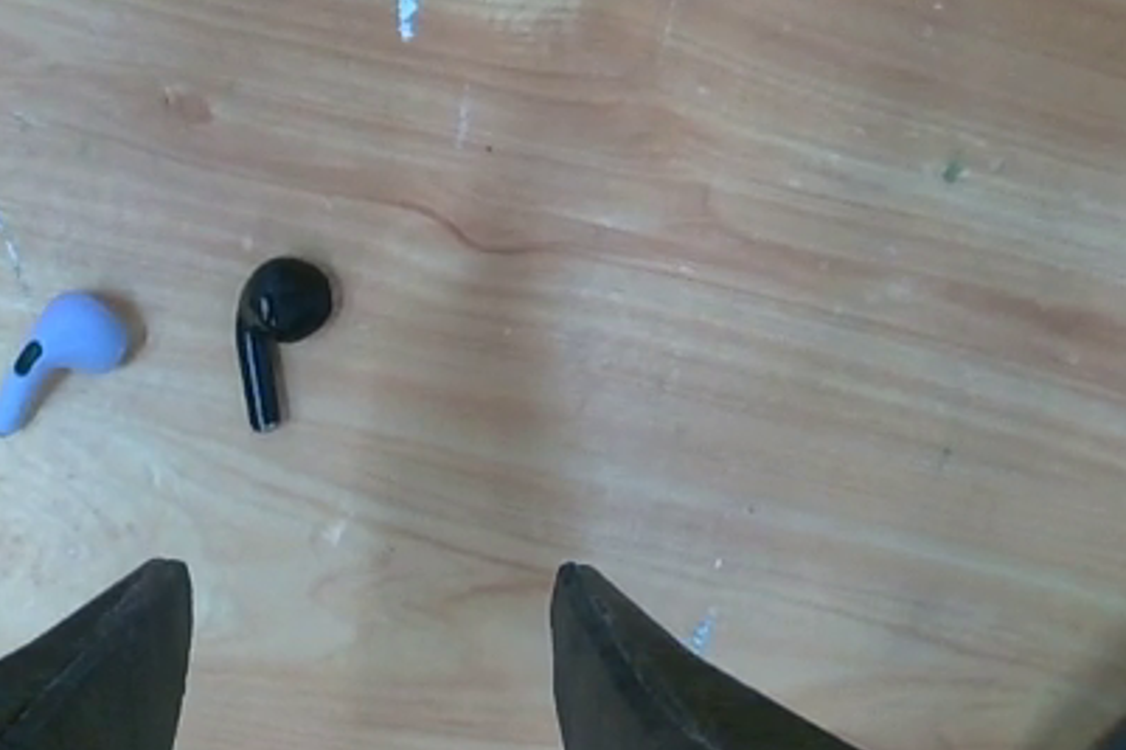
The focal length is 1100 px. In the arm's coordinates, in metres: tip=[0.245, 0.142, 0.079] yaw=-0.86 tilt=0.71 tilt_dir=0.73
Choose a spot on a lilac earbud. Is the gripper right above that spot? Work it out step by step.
Lilac earbud: at (77, 332)
Spot straight below the gripper: (385, 499)
Offset right in the image ≈ -0.056 m
Offset up in the image ≈ 0.033 m
Image right, in the arm's axes = (cos(yaw), sin(yaw)) = (cos(-0.86), sin(-0.86)) = (0.652, -0.758)
Image up, in the arm's axes = (-sin(yaw), cos(yaw)) = (0.758, 0.652)
Move = offset right × image right + offset up × image up = -0.056 × (0.652, -0.758) + 0.033 × (0.758, 0.652) = (-0.011, 0.064) m
New position = tip + move = (0.245, 0.142) + (-0.011, 0.064) = (0.234, 0.206) m
Length of the move = √((-0.011)² + 0.064²) = 0.065 m
Lined up (within 0.02 m)? 0.065 ≥ 0.02, so no
